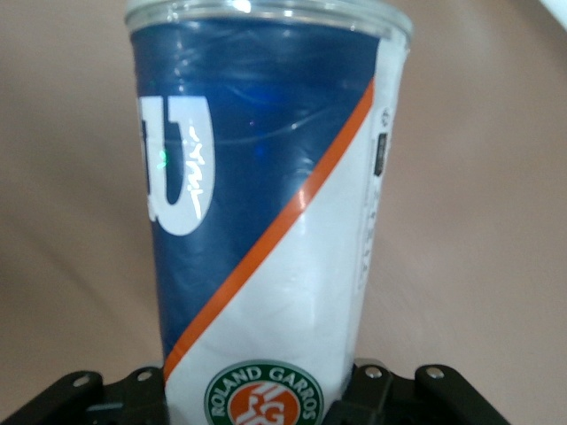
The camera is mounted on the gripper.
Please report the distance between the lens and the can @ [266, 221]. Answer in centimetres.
around 9.1 centimetres
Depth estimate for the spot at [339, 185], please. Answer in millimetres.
around 95 millimetres
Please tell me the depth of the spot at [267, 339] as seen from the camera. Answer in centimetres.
around 9.3 centimetres
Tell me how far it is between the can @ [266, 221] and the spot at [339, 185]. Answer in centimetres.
around 2.3 centimetres
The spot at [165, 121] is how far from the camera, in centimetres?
around 8.8 centimetres
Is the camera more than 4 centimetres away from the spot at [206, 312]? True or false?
true
